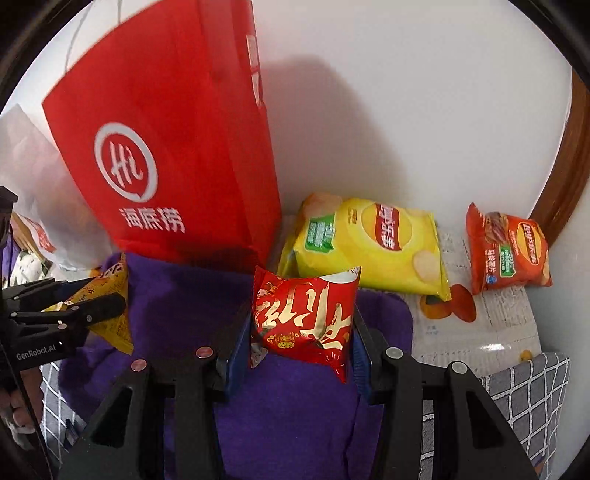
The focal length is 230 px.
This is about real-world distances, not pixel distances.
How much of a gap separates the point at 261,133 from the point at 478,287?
0.301m

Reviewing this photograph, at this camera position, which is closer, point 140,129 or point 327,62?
point 140,129

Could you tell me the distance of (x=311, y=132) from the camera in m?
0.240

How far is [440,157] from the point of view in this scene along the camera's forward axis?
9.20 inches

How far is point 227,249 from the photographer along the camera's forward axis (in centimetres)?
20.3

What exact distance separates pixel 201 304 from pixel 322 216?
15.7 cm

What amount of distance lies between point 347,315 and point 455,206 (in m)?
0.298

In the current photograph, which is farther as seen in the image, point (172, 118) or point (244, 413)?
point (244, 413)

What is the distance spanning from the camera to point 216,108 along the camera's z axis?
105 millimetres

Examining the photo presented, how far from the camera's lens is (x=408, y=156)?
24.3 cm

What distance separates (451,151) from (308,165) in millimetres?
192

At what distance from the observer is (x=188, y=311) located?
213 mm

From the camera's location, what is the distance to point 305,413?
15.0 centimetres

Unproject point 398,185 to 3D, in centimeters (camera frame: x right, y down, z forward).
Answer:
(13.2, -8.7, 27.4)

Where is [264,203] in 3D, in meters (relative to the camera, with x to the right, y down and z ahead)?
(-0.034, -0.048, 0.220)

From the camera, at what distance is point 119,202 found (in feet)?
0.591

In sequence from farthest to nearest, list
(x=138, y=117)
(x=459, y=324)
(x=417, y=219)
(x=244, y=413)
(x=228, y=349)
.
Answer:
(x=417, y=219), (x=459, y=324), (x=244, y=413), (x=138, y=117), (x=228, y=349)

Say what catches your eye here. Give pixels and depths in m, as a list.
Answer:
- cloth (191, 306): 0.216 m
